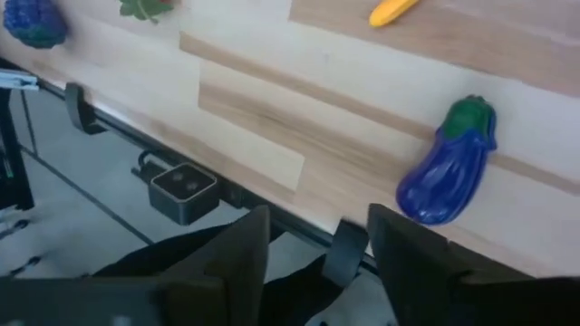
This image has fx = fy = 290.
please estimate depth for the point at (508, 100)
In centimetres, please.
15.1
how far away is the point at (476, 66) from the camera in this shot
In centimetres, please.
15.3
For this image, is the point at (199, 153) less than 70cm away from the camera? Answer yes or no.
Yes.
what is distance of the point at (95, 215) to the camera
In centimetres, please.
242.3
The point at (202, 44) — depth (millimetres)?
237
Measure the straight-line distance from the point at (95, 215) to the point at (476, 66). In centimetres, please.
288.8
